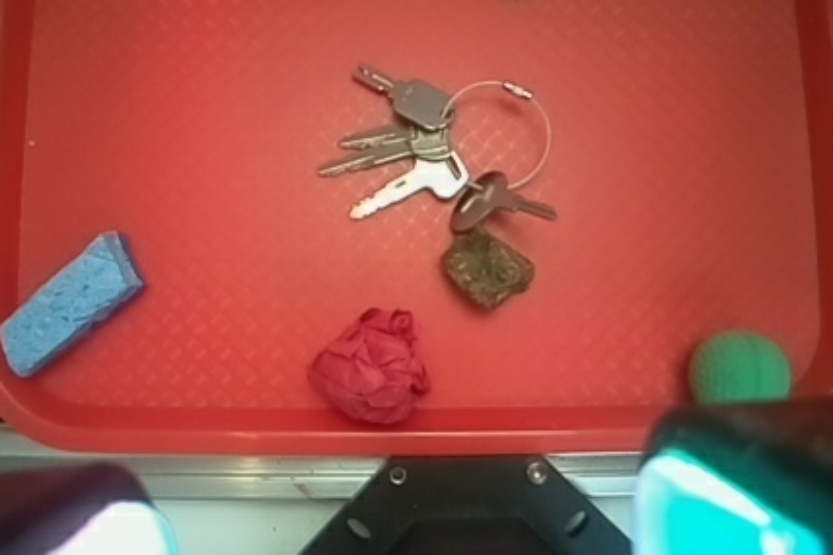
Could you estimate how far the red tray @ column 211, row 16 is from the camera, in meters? 0.305 m.
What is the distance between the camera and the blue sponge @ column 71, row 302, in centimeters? 27.1 cm.
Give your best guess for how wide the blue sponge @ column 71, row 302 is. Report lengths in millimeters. 29 mm.
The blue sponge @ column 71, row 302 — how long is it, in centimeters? 6.9 cm.
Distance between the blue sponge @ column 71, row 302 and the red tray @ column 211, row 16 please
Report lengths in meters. 0.149 m.
